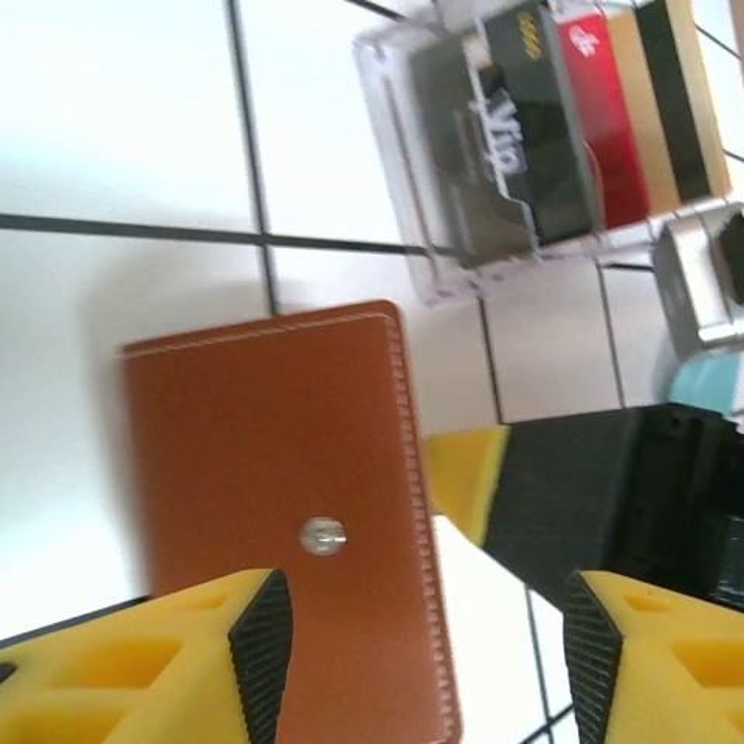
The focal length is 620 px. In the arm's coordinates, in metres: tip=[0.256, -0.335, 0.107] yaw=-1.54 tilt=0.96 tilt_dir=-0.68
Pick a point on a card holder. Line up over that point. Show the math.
Card holder: pixel (275, 450)
Where the gripper would land: (210, 563)
Gap right in the picture ≈ 0.007 m
Gap up in the picture ≈ 0.028 m
Picture right, in the arm's axes = (cos(yaw), sin(yaw)) = (cos(-1.54), sin(-1.54)) = (0.031, -1.000)
Picture up, in the arm's axes = (-sin(yaw), cos(yaw)) = (1.000, 0.031)
Move = gap right * picture right + gap up * picture up = 0.007 * (0.031, -1.000) + 0.028 * (1.000, 0.031) = (0.028, -0.006) m
Goal = tip + move = (0.256, -0.335) + (0.028, -0.006) = (0.284, -0.341) m
Distance to move = sqrt(0.028^2 + (-0.006)^2) = 0.029 m
Already lined up (within 0.02 m)? 0.029 >= 0.02, so no
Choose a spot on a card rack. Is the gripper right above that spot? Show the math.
Card rack: pixel (445, 256)
Where the gripper would land: (210, 563)
Gap right in the picture ≈ 0.094 m
Gap up in the picture ≈ 0.111 m
Picture right, in the arm's axes = (cos(yaw), sin(yaw)) = (cos(-1.54), sin(-1.54)) = (0.031, -1.000)
Picture up, in the arm's axes = (-sin(yaw), cos(yaw)) = (1.000, 0.031)
Move = gap right * picture right + gap up * picture up = 0.094 * (0.031, -1.000) + 0.111 * (1.000, 0.031) = (0.114, -0.091) m
Goal = tip + move = (0.256, -0.335) + (0.114, -0.091) = (0.370, -0.426) m
Distance to move = sqrt(0.114^2 + (-0.091)^2) = 0.146 m
Lined up (within 0.02 m)? 0.146 >= 0.02, so no
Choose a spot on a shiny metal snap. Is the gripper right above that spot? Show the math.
Shiny metal snap: pixel (324, 537)
Where the gripper would land: (210, 563)
Gap right in the picture ≈ 0.016 m
Gap up in the picture ≈ 0.008 m
Picture right, in the arm's axes = (cos(yaw), sin(yaw)) = (cos(-1.54), sin(-1.54)) = (0.031, -1.000)
Picture up, in the arm's axes = (-sin(yaw), cos(yaw)) = (1.000, 0.031)
Move = gap right * picture right + gap up * picture up = 0.016 * (0.031, -1.000) + 0.008 * (1.000, 0.031) = (0.008, -0.016) m
Goal = tip + move = (0.256, -0.335) + (0.008, -0.016) = (0.264, -0.351) m
Distance to move = sqrt(0.008^2 + (-0.016)^2) = 0.018 m
Lined up (within 0.02 m)? 0.018 < 0.02, so yes
